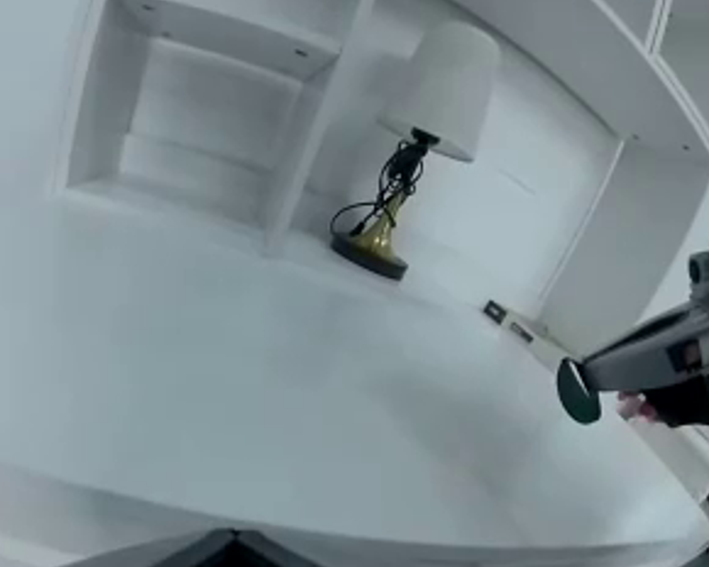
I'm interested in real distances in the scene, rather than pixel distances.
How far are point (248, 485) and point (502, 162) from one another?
2.605ft

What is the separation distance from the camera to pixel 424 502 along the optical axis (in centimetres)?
17.9

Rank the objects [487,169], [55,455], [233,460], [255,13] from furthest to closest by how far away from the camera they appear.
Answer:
[487,169]
[255,13]
[233,460]
[55,455]

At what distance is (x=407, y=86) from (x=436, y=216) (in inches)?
11.49

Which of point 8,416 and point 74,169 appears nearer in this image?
point 8,416

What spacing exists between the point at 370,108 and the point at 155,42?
0.38 m

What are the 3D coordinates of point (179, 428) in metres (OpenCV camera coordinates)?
(-0.075, 0.064, 0.141)

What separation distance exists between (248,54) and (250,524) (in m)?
0.59

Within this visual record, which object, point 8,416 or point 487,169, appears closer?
point 8,416

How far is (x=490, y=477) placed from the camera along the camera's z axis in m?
0.23

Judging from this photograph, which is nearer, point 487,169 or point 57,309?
point 57,309

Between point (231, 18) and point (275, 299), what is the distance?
0.991 feet

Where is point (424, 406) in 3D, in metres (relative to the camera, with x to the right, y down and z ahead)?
(0.056, 0.092, 0.282)

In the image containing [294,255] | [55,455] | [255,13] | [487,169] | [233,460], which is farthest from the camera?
[487,169]

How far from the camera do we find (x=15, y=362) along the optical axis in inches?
4.69

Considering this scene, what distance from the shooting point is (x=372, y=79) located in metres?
0.64

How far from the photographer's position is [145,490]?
104mm

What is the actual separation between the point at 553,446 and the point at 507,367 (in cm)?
16.7

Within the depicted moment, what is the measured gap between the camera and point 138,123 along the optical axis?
1.777 ft

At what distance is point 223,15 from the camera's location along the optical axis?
1.120 ft

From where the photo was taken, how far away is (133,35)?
15.97 inches

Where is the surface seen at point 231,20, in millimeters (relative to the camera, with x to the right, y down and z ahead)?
(-111, -290, 354)

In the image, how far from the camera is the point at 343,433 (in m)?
0.20
